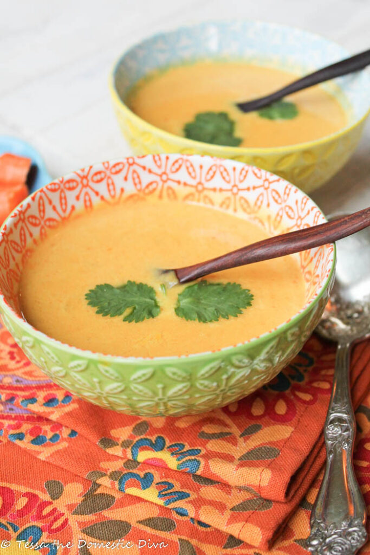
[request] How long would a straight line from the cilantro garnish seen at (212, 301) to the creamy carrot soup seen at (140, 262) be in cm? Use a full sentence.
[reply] The distance of the cilantro garnish seen at (212, 301) from the creamy carrot soup seen at (140, 262) is about 4.5 centimetres.
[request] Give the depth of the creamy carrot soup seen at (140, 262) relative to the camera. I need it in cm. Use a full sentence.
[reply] The camera is separated from the creamy carrot soup seen at (140, 262) by 42.9 centimetres.
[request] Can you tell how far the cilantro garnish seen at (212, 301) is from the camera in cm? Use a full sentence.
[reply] The cilantro garnish seen at (212, 301) appears at a camera distance of 40.3 centimetres.
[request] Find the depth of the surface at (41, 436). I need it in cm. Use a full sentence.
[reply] Along the camera's viewing axis, the surface at (41, 436) is 40.6 centimetres out.
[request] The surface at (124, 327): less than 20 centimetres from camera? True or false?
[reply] False
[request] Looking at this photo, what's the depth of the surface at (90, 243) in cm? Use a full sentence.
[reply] The surface at (90, 243) has a depth from the camera of 44.1 centimetres.
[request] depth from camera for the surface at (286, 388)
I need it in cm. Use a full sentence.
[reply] The distance between the camera and the surface at (286, 388) comes out to 42.1 centimetres.
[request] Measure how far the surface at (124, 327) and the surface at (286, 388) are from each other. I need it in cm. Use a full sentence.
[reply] From the surface at (124, 327) to the surface at (286, 388) it is 8.3 centimetres.
